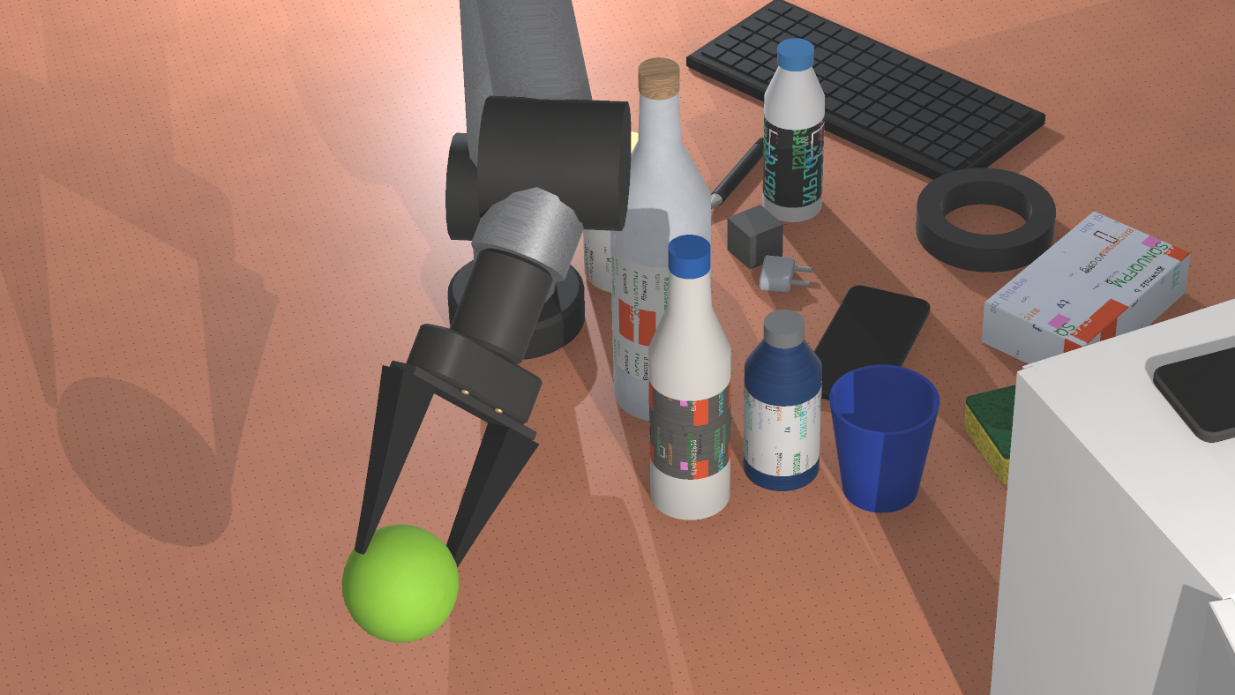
camera range to the spot at pixel x=951, y=258 (cm):
248
distance camera to the marker seen at x=737, y=174 (cm):
258
deeper of the spot at pixel x=1176, y=467 and the box seen at x=1085, y=291:
box seen at x=1085, y=291
the spot at pixel x=491, y=390 range from camera (cm):
191
